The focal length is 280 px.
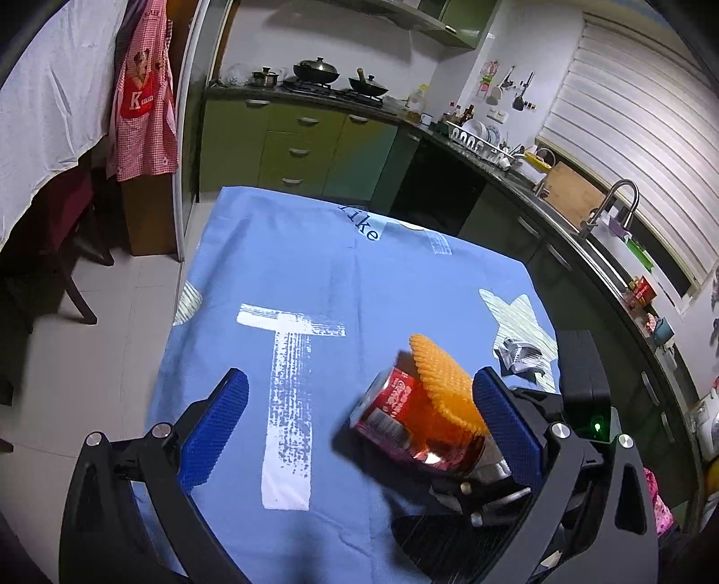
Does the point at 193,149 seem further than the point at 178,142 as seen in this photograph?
Yes

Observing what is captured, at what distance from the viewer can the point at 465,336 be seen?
0.368 m

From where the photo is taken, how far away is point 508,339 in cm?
36.4

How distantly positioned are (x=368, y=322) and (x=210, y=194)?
5.678ft

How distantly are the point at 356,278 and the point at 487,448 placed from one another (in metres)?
0.271

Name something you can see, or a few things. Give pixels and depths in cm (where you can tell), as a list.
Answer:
- red soda can (396, 416): 20.1 cm
- orange foam net (443, 387)
- checked apron (144, 95)
- sink (605, 256)
- chair (59, 234)
- dark striped cloth (450, 539)

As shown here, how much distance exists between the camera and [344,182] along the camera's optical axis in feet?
6.124

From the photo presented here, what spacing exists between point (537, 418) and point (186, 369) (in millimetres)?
268

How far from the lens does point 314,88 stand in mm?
1460

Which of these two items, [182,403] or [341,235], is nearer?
[182,403]

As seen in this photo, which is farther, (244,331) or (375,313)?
(375,313)

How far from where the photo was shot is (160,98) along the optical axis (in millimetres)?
607

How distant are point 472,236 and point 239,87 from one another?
1543mm

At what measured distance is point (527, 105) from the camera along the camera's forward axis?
4.123ft

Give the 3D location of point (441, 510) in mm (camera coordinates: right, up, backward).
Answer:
(78, -200, -192)

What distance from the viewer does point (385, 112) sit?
156.0 centimetres

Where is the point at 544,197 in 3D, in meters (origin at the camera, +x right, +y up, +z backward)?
(1.080, 0.570, -1.253)

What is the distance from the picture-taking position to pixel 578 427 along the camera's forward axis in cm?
9.9
